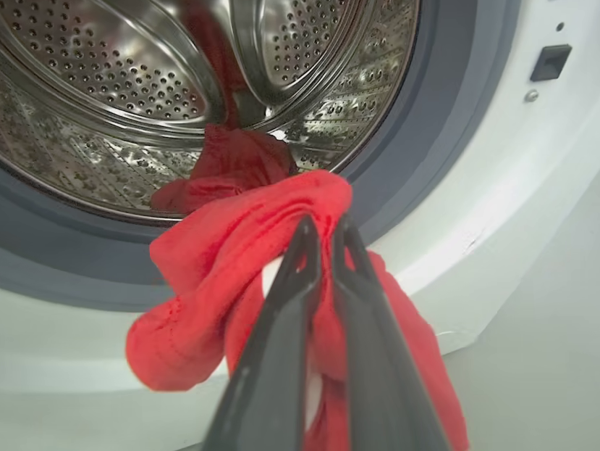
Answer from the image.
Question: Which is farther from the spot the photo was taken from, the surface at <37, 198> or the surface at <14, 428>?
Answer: The surface at <14, 428>

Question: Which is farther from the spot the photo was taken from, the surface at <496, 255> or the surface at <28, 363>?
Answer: The surface at <496, 255>

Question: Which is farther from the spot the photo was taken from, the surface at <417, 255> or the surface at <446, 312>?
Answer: The surface at <446, 312>

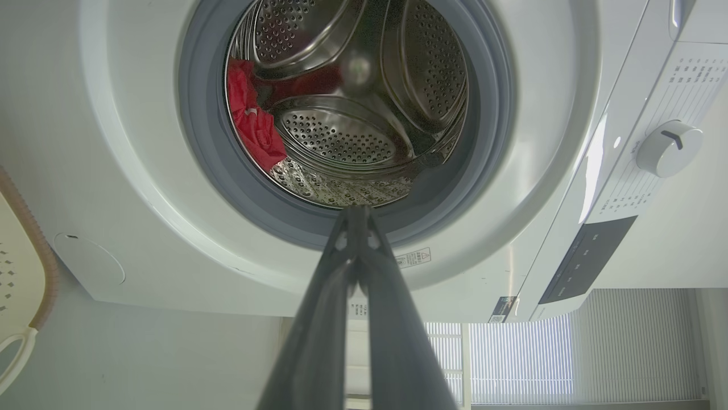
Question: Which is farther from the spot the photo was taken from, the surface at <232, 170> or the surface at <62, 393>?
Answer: The surface at <62, 393>

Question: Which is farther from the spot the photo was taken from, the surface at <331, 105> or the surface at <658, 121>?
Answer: The surface at <331, 105>

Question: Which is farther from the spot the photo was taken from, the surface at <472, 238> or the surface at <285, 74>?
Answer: The surface at <285, 74>

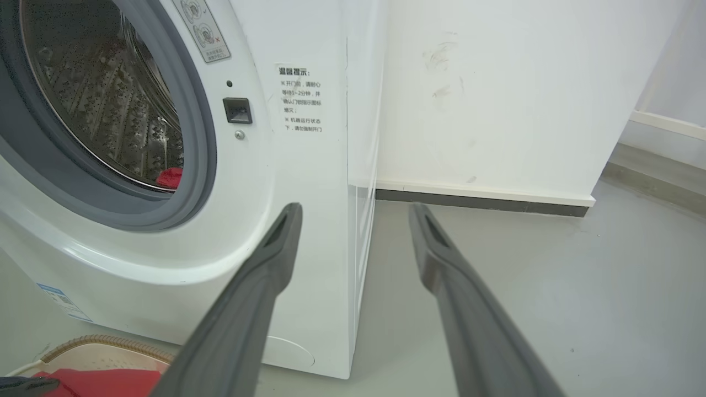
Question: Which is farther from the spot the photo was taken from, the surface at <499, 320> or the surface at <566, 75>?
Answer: The surface at <566, 75>

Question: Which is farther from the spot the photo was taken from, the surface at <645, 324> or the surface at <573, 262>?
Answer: The surface at <573, 262>

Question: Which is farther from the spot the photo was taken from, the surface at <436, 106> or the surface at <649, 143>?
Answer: The surface at <649, 143>

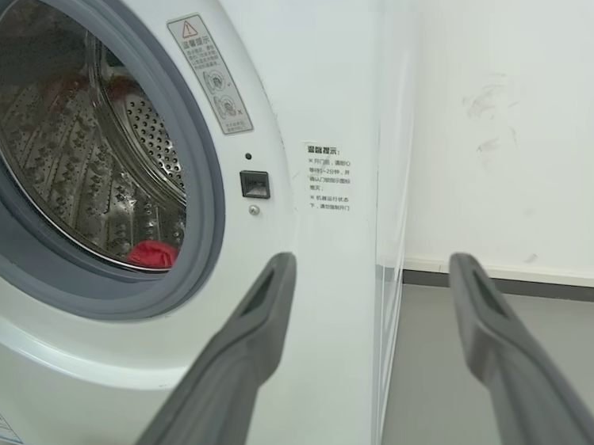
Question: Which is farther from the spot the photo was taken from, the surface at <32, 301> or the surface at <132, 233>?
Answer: The surface at <132, 233>

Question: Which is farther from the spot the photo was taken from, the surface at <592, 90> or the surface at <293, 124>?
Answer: The surface at <592, 90>

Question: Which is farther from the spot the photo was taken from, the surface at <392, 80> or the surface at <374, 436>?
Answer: The surface at <374, 436>

